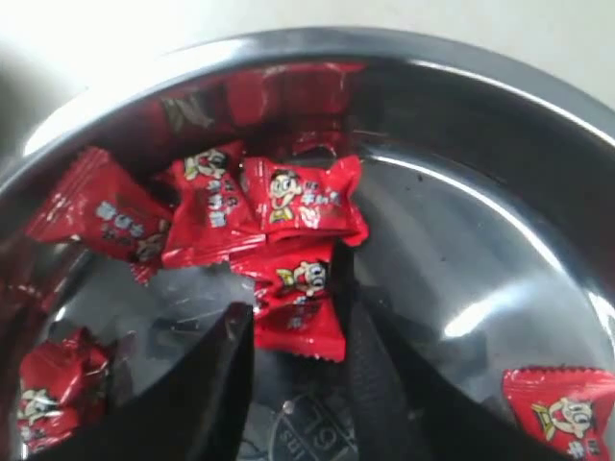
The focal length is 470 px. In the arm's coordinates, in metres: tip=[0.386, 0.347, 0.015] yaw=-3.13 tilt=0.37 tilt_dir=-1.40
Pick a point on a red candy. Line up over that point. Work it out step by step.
Red candy: at (298, 201)
Where the gripper would land: (306, 321)
Error right in the image ~ -0.003 m
Error up in the image ~ 0.034 m
Image right, in the arm's axes = (cos(yaw), sin(yaw)) = (cos(-3.13), sin(-3.13)) = (-1.000, -0.012)
Image up, in the arm's axes = (-sin(yaw), cos(yaw)) = (0.012, -1.000)
Move = error right * image right + error up * image up = -0.003 * (-1.000, -0.012) + 0.034 * (0.012, -1.000) = (0.003, -0.034) m
Goal = tip + move = (0.386, 0.347) + (0.003, -0.034) = (0.389, 0.313) m
Length of the move = sqrt(0.003**2 + (-0.034)**2) = 0.034 m
Lined up before moving (within 0.02 m)? 0.034 >= 0.02, so no
